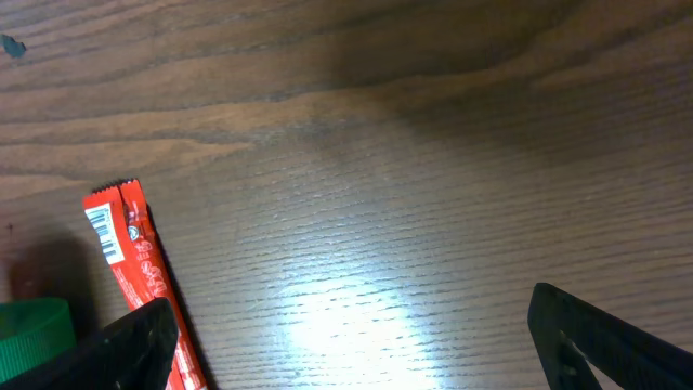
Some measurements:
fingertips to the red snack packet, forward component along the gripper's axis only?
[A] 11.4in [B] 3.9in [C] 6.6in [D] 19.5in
B

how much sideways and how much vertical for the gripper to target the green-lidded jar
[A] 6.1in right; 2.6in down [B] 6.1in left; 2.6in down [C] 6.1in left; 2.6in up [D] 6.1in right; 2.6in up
B

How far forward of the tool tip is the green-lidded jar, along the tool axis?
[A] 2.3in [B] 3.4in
A

